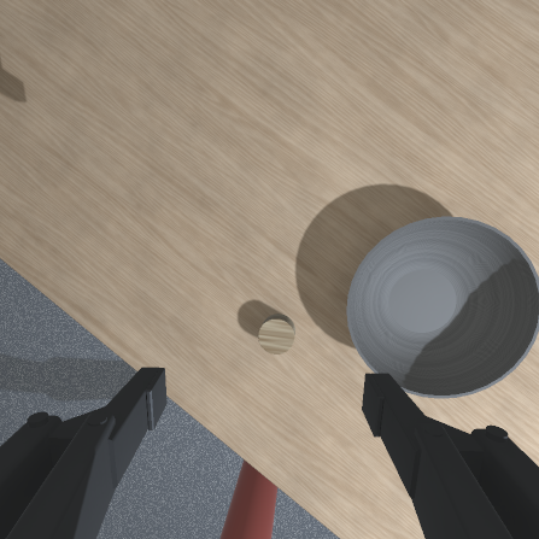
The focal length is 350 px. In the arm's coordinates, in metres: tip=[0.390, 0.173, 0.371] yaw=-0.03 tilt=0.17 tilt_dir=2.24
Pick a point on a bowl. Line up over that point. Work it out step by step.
Bowl: pixel (445, 306)
Where the gripper would land: (294, 290)
Gap right in the picture ≈ 0.164 m
Gap up in the picture ≈ -0.012 m
Picture right, in the arm's axes = (cos(yaw), sin(yaw)) = (cos(-0.03), sin(-0.03)) = (1.000, -0.030)
Picture up, in the arm's axes = (-sin(yaw), cos(yaw)) = (0.030, 1.000)
Move = gap right × picture right + gap up × picture up = 0.164 × (1.000, -0.030) + (-0.012) × (0.030, 1.000) = (0.164, -0.017) m
Target = tip + move = (0.390, 0.173) + (0.164, -0.017) = (0.554, 0.156) m
Distance to move = √(0.164² + (-0.017)²) = 0.165 m
Already lined up (within 0.02 m)? 0.165 ≥ 0.02, so no
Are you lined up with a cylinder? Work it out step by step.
Cylinder: pixel (276, 334)
Where the gripper would land: (294, 290)
Gap right in the picture ≈ -0.018 m
Gap up in the picture ≈ -0.046 m
Picture right, in the arm's axes = (cos(yaw), sin(yaw)) = (cos(-0.03), sin(-0.03)) = (1.000, -0.030)
Picture up, in the arm's axes = (-sin(yaw), cos(yaw)) = (0.030, 1.000)
Move = gap right × picture right + gap up × picture up = -0.018 × (1.000, -0.030) + (-0.046) × (0.030, 1.000) = (-0.019, -0.045) m
Target = tip + move = (0.390, 0.173) + (-0.019, -0.045) = (0.371, 0.128) m
Distance to move = √((-0.019)² + (-0.045)²) = 0.049 m
Lined up (within 0.02 m)? 0.049 ≥ 0.02, so no
